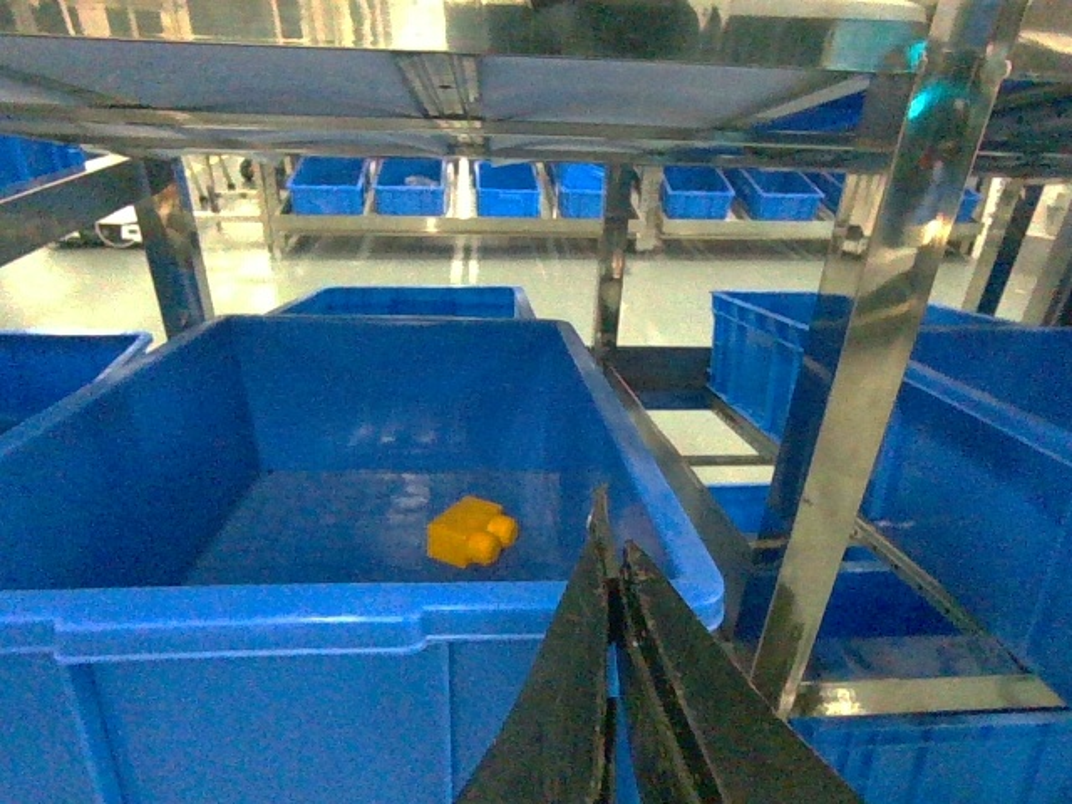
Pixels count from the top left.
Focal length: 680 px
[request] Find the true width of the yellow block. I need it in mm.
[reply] 66 mm
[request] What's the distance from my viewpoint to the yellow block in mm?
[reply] 556 mm
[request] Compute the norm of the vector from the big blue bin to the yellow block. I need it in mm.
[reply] 322 mm
